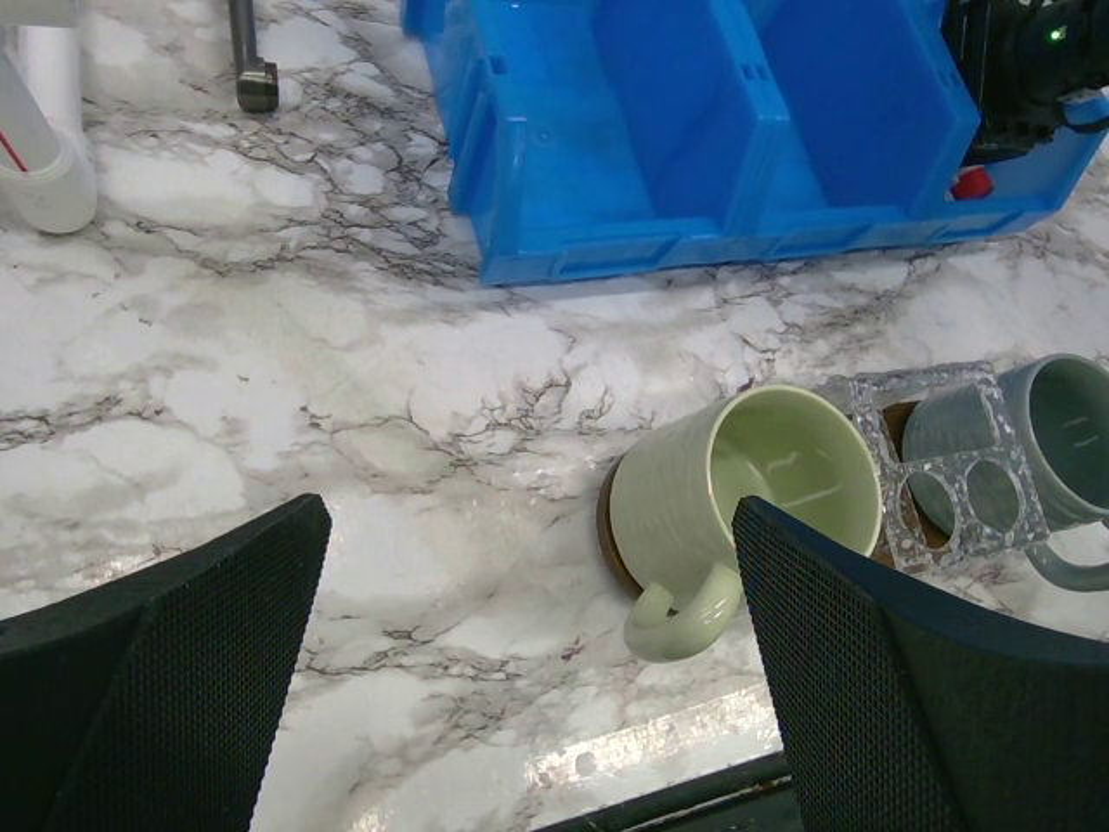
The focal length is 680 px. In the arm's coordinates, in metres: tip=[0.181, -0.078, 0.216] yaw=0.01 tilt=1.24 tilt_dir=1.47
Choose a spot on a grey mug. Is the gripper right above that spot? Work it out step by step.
Grey mug: pixel (1057, 397)
Going straight down, the gripper lands at: (417, 600)
Error right in the picture ≈ 0.351 m
Error up in the picture ≈ 0.114 m
Picture right, in the arm's axes = (cos(yaw), sin(yaw)) = (cos(0.01), sin(0.01)) = (1.000, 0.010)
Picture up, in the arm's axes = (-sin(yaw), cos(yaw)) = (-0.010, 1.000)
Move = error right × picture right + error up × picture up = 0.351 × (1.000, 0.010) + 0.114 × (-0.010, 1.000) = (0.350, 0.118) m
Target = tip + move = (0.181, -0.078) + (0.350, 0.118) = (0.531, 0.040) m
Length of the move = √(0.350² + 0.118²) = 0.369 m
Lined up (within 0.02 m)? 0.369 ≥ 0.02, so no
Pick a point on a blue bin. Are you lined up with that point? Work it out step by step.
Blue bin: pixel (629, 134)
Going straight down, the gripper lands at: (417, 600)
Error right in the picture ≈ 0.122 m
Error up in the picture ≈ 0.313 m
Picture right, in the arm's axes = (cos(yaw), sin(yaw)) = (cos(0.01), sin(0.01)) = (1.000, 0.010)
Picture up, in the arm's axes = (-sin(yaw), cos(yaw)) = (-0.010, 1.000)
Move = error right × picture right + error up × picture up = 0.122 × (1.000, 0.010) + 0.313 × (-0.010, 1.000) = (0.119, 0.314) m
Target = tip + move = (0.181, -0.078) + (0.119, 0.314) = (0.300, 0.236) m
Length of the move = √(0.119² + 0.314²) = 0.336 m
Lined up (within 0.02 m)? 0.336 ≥ 0.02, so no
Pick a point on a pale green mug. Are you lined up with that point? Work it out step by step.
Pale green mug: pixel (780, 446)
Going straight down, the gripper lands at: (417, 600)
Error right in the picture ≈ 0.170 m
Error up in the picture ≈ 0.073 m
Picture right, in the arm's axes = (cos(yaw), sin(yaw)) = (cos(0.01), sin(0.01)) = (1.000, 0.010)
Picture up, in the arm's axes = (-sin(yaw), cos(yaw)) = (-0.010, 1.000)
Move = error right × picture right + error up × picture up = 0.170 × (1.000, 0.010) + 0.073 × (-0.010, 1.000) = (0.169, 0.075) m
Target = tip + move = (0.181, -0.078) + (0.169, 0.075) = (0.350, -0.003) m
Length of the move = √(0.169² + 0.075²) = 0.185 m
Lined up (within 0.02 m)? 0.185 ≥ 0.02, so no
